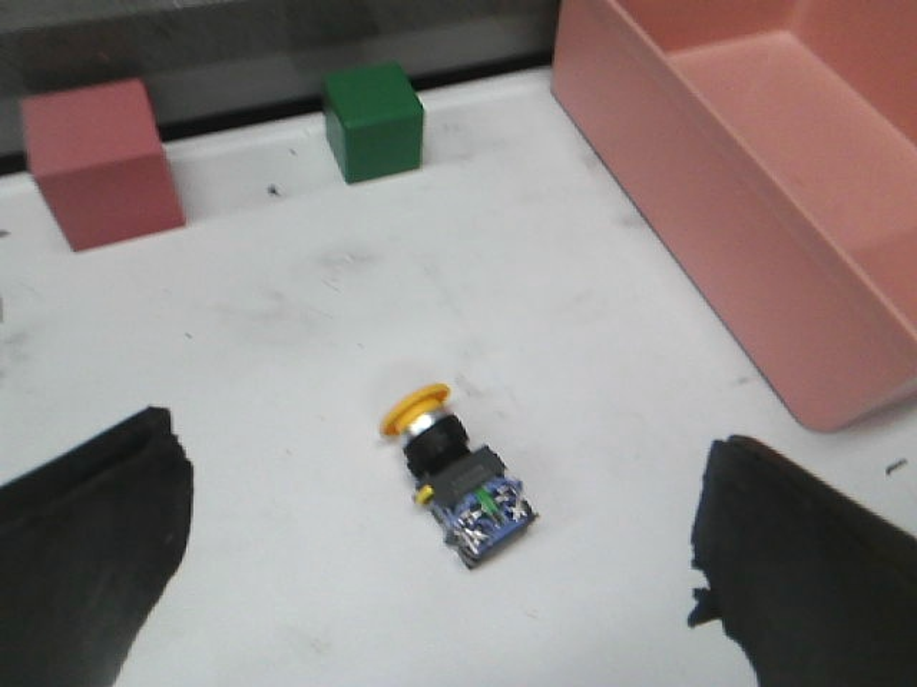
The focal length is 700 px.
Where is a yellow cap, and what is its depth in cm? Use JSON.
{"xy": [431, 397], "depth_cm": 32.6}
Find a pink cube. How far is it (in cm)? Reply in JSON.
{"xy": [93, 146], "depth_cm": 34.7}
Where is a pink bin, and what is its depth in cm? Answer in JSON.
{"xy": [752, 122], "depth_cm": 49.6}
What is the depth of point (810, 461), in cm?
34.9
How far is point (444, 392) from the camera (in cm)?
32.8
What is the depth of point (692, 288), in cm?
40.4
